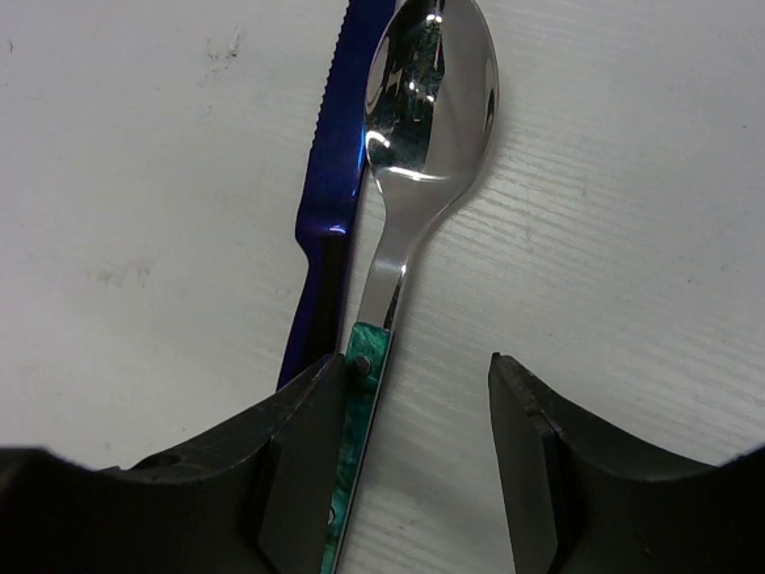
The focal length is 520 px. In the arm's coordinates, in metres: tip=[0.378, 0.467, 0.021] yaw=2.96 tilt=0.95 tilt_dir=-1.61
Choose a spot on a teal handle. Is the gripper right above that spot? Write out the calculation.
Teal handle: at (354, 420)
Going straight down, the gripper lands at: (421, 364)
Offset right in the image ≈ -0.019 m
Offset up in the image ≈ -0.017 m
Image right, in the arm's axes = (cos(yaw), sin(yaw)) = (cos(2.96), sin(2.96)) = (-0.984, 0.181)
Image up, in the arm's axes = (-sin(yaw), cos(yaw)) = (-0.181, -0.984)
Move = offset right * image right + offset up * image up = -0.019 * (-0.984, 0.181) + (-0.017) * (-0.181, -0.984) = (0.022, 0.013) m
New position = tip + move = (0.378, 0.467) + (0.022, 0.013) = (0.400, 0.480) m
Length of the move = sqrt(0.022^2 + 0.013^2) = 0.026 m
Lined up (within 0.02 m)? 0.026 >= 0.02, so no
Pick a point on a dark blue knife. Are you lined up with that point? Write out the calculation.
Dark blue knife: at (344, 151)
Going straight down, the gripper lands at: (421, 364)
Offset right in the image ≈ -0.023 m
Offset up in the image ≈ 0.067 m
Image right, in the arm's axes = (cos(yaw), sin(yaw)) = (cos(2.96), sin(2.96)) = (-0.984, 0.181)
Image up, in the arm's axes = (-sin(yaw), cos(yaw)) = (-0.181, -0.984)
Move = offset right * image right + offset up * image up = -0.023 * (-0.984, 0.181) + 0.067 * (-0.181, -0.984) = (0.011, -0.070) m
New position = tip + move = (0.378, 0.467) + (0.011, -0.070) = (0.389, 0.397) m
Length of the move = sqrt(0.011^2 + (-0.070)^2) = 0.071 m
Lined up (within 0.02 m)? 0.071 >= 0.02, so no
